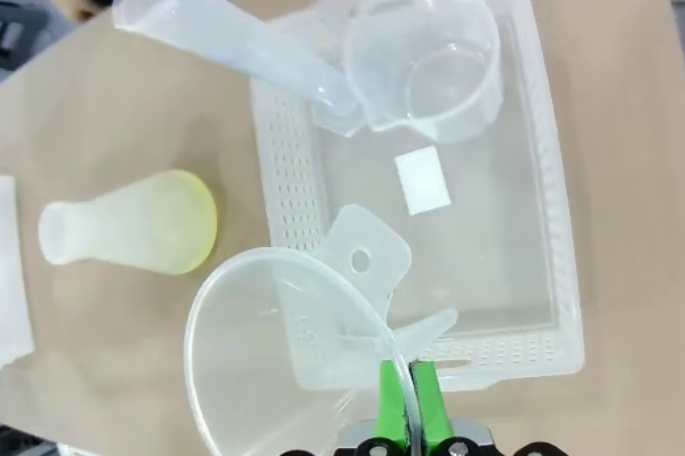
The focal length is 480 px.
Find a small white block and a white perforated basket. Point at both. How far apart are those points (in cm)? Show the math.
Small white block: pixel (421, 178), depth ≈ 38.8 cm
White perforated basket: pixel (493, 252), depth ≈ 37.8 cm
Offset in the image plane ≈ 8.5 cm
Depth offset = 38.8 − 37.8 = 1.0 cm
Total distance = √(offset in the image plane² + depth offset²) = √(8.5² + 1.0²) = 8.6 cm
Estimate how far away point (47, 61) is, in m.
0.51
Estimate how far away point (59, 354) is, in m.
0.56
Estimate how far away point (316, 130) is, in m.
0.41
